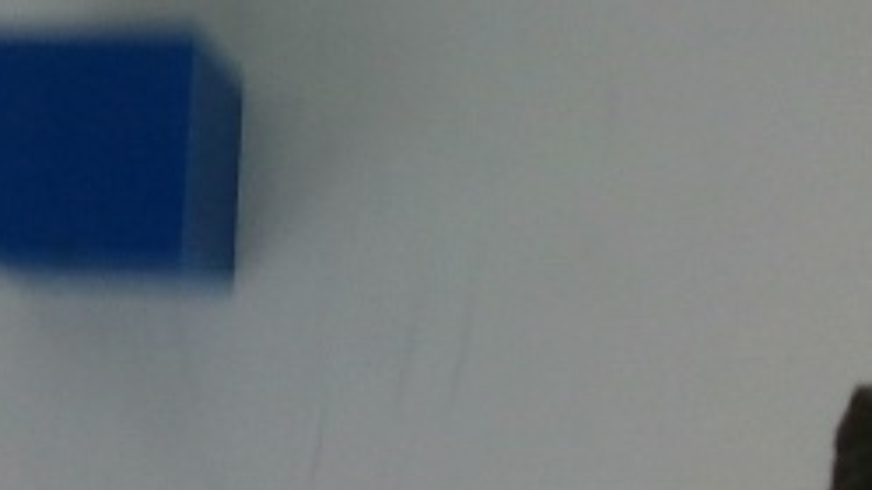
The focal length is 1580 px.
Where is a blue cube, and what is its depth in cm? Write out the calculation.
Location: (85, 155)
Edges: (86, 274), (102, 26)
Size in pixels = √((102 - 86)² + (274 - 26)²) = 249 px
Physical size ≈ 4.9 cm
Depth = focal length · physical size / size in pixels = 1580 · 4.9 / 249 = 31.1 cm
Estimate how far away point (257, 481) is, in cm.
33.7
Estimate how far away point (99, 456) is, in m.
0.345
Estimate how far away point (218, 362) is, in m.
0.345
